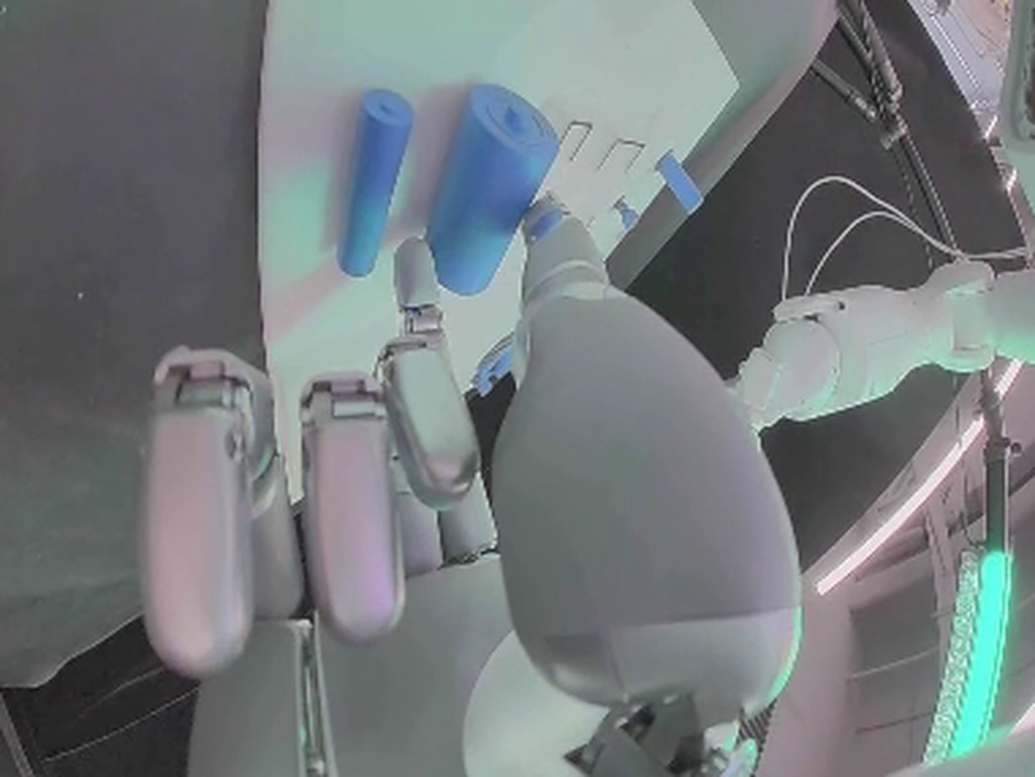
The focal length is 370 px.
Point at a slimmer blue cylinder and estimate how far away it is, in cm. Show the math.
Pixel: (376, 180)
Opposite edges: (364, 275), (388, 94)
Apparent size = sqrt((388 - 364)**2 + (275 - 94)**2) = 183 px
Physical size ~ 4.9 cm
Depth = focal length * physical size / apparent size = 370 * 4.9 / 183 = 9.9 cm
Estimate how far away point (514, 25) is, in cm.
9.6
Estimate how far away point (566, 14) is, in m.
0.104
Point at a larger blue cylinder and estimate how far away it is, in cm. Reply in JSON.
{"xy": [493, 188], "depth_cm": 10.9}
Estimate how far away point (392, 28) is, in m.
0.075
